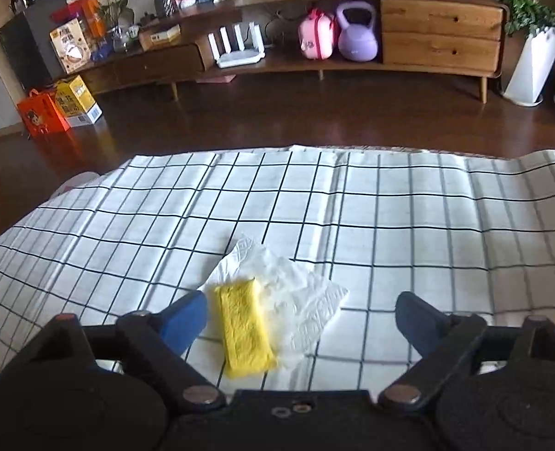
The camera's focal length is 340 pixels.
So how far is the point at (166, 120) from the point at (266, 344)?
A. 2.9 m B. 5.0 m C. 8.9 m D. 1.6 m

D. 1.6 m

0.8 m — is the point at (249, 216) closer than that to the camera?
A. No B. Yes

B. Yes

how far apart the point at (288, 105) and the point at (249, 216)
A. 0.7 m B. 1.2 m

B. 1.2 m

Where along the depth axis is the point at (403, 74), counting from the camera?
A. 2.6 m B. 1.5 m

B. 1.5 m

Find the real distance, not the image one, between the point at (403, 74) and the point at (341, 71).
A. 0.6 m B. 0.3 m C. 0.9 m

B. 0.3 m

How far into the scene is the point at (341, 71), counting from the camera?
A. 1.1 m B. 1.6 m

B. 1.6 m

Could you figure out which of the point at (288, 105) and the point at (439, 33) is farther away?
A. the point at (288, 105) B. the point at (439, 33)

A. the point at (288, 105)

